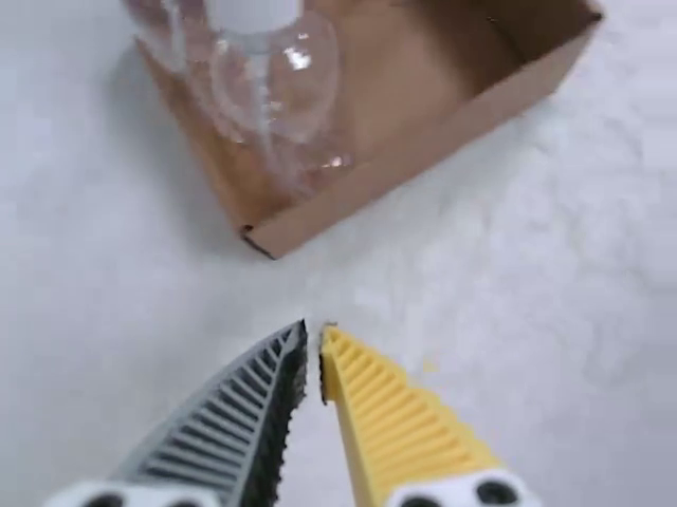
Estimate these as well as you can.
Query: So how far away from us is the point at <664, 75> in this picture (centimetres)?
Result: Approx. 22.4 centimetres.
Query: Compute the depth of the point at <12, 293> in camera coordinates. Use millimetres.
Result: Approx. 235 millimetres.
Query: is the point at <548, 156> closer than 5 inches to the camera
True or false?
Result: False.
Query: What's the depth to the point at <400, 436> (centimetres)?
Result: Approx. 9.1 centimetres.
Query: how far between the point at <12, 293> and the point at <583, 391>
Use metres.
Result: Approx. 0.266 metres.
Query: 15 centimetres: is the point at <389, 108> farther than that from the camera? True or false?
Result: True.
